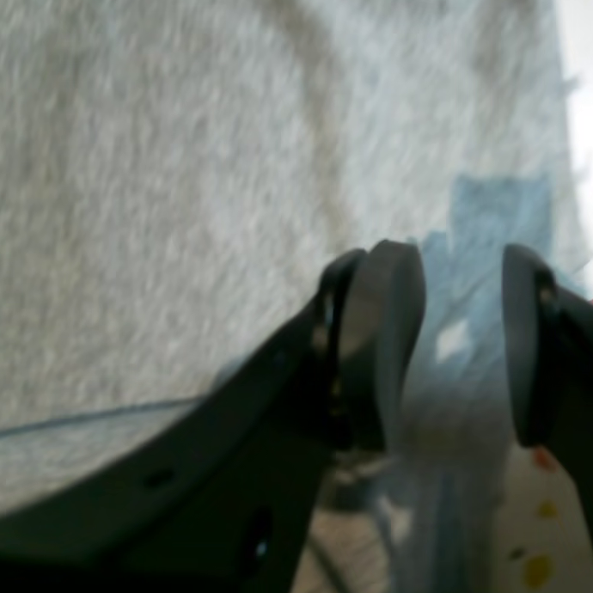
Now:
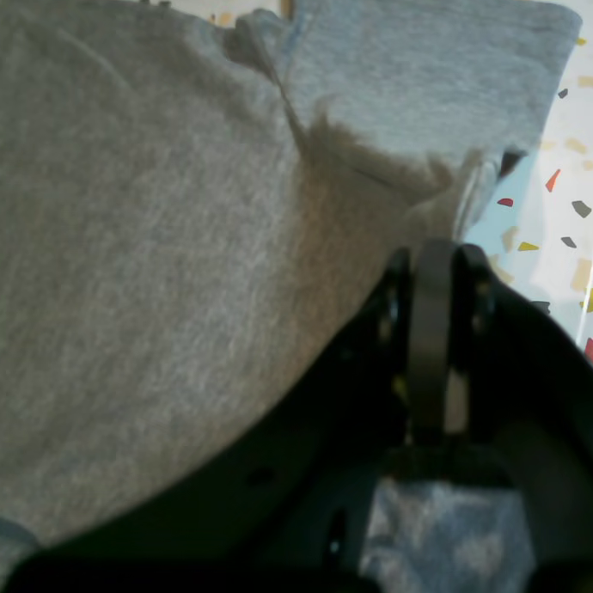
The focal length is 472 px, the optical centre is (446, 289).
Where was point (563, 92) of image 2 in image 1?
out of view
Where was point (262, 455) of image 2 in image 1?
on the gripper
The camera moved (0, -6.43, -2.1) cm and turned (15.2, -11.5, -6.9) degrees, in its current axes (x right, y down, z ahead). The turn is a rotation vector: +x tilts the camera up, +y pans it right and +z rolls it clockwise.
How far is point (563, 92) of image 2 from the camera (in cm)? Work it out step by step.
Same point in image 1: out of view, so can't triangulate
Estimated depth ≈ 26.4 cm
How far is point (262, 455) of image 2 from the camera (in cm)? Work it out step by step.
Same point in image 1: it moves with the camera, so can't triangulate
Estimated depth ≈ 6.0 cm
